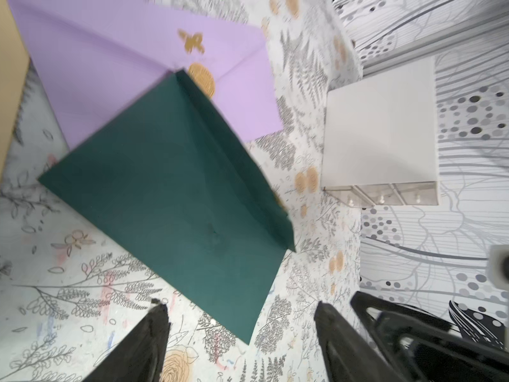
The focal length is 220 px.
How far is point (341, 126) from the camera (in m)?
0.364
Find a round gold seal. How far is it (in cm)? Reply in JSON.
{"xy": [199, 73], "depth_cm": 18.3}
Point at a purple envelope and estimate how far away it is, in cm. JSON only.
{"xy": [104, 48], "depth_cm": 13.2}
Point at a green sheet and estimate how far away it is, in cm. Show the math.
Position in the image: (163, 179)
Endpoints: (143, 261), (238, 141)
Size in the image = √((238 − 143)² + (261 − 141)²) = 153 px
Physical size ≈ 11.8 cm
Distance from the camera = focal length × physical size / size in the image = 220 × 11.8 / 153 = 17.0 cm
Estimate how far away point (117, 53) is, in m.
0.137
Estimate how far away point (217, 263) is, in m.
0.193
